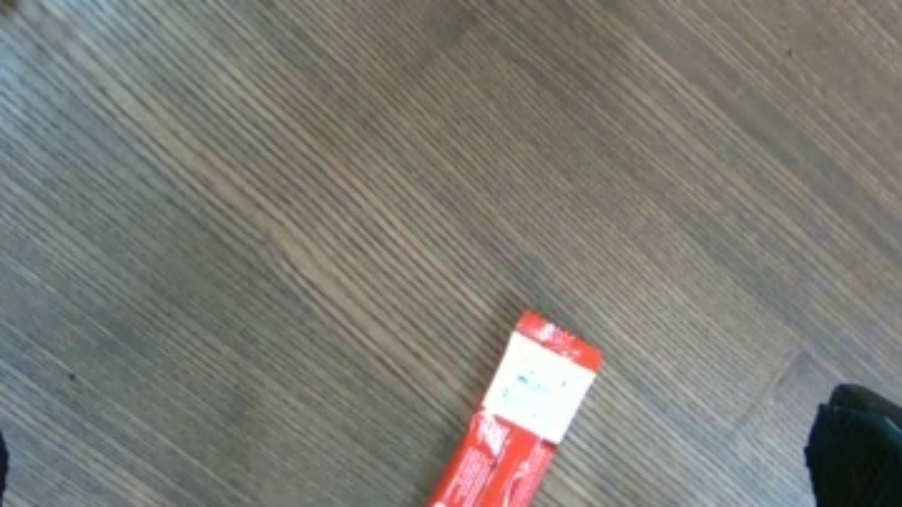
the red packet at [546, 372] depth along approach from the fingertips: 130 mm.
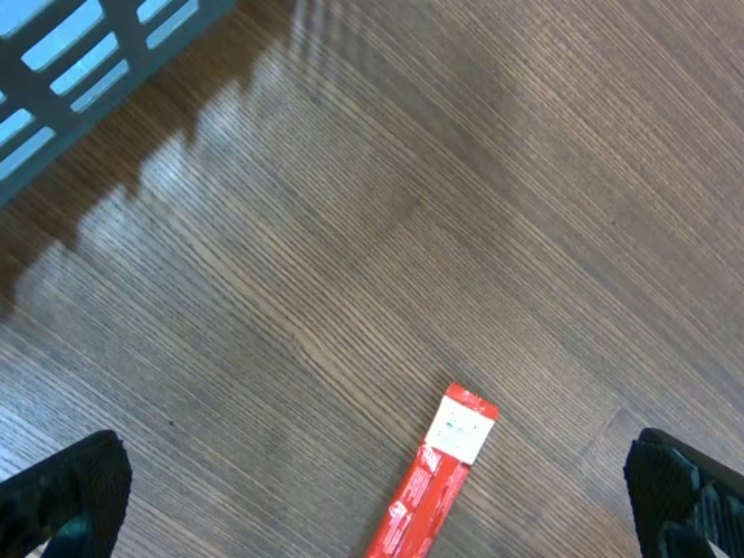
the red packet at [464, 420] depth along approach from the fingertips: 127 mm.
